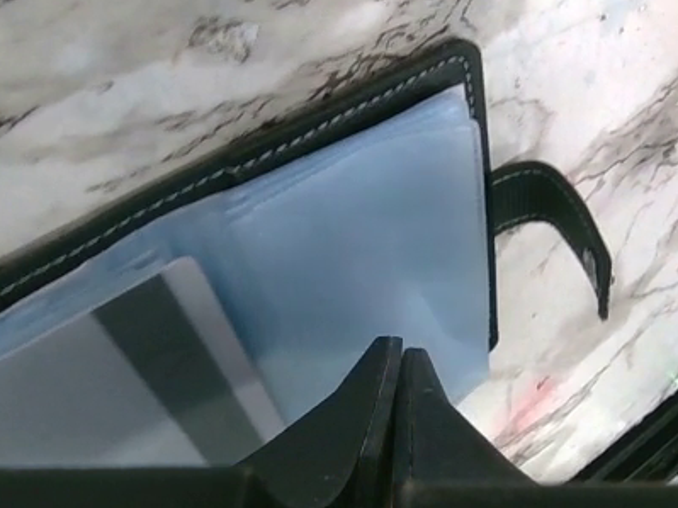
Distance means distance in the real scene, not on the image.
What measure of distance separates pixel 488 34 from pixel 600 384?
0.20 meters

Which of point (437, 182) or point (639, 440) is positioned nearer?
point (437, 182)

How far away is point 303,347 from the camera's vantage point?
15.1 centimetres

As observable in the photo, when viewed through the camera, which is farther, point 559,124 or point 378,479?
point 559,124

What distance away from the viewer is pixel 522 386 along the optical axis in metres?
0.24

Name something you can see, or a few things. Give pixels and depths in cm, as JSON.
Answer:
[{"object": "open holder", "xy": [369, 203], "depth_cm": 14.2}, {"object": "pale blue-grey credit card", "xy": [46, 408], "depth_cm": 12.2}]

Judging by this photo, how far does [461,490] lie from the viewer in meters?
0.03

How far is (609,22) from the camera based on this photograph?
0.16 metres

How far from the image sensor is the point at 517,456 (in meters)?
0.27

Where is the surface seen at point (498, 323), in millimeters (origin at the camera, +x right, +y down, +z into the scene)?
(51, 22, 208)

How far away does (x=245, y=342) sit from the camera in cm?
14.0

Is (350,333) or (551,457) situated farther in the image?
(551,457)

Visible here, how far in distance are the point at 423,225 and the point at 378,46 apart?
0.04m

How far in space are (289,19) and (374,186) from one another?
0.04 metres

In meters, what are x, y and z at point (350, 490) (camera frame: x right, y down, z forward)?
(0.001, 0.026, 0.071)

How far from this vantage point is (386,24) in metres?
0.13

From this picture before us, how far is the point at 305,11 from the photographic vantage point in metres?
0.12
